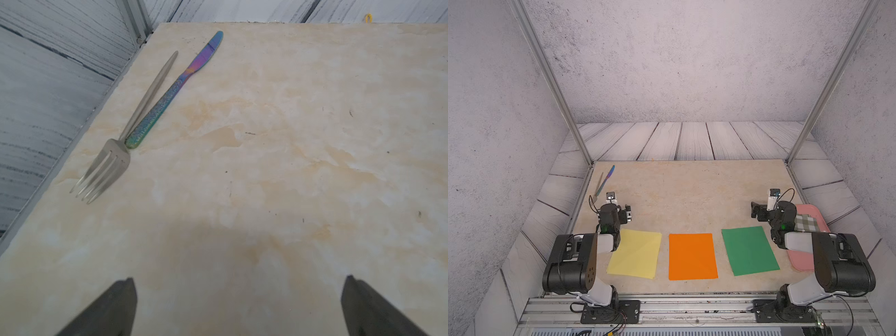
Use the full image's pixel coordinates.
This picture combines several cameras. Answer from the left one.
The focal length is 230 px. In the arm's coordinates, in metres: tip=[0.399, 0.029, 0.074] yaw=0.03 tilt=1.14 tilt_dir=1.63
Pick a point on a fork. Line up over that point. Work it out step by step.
Fork: at (105, 170)
Spot straight below the gripper: (236, 305)
Offset right in the image ≈ -0.111 m
Offset up in the image ≈ 0.093 m
Image right, in the arm's axes = (cos(yaw), sin(yaw)) = (cos(0.03), sin(0.03)) = (1.000, 0.030)
Image up, in the arm's axes = (-sin(yaw), cos(yaw)) = (-0.030, 1.000)
Move = offset right * image right + offset up * image up = -0.111 * (1.000, 0.030) + 0.093 * (-0.030, 1.000) = (-0.114, 0.090) m
Target = tip + move = (0.399, 0.029) + (-0.114, 0.090) = (0.285, 0.119) m
Length of the move = sqrt((-0.114)^2 + 0.090^2) = 0.145 m
Lined up before the move (within 0.02 m)? 0.145 >= 0.02, so no
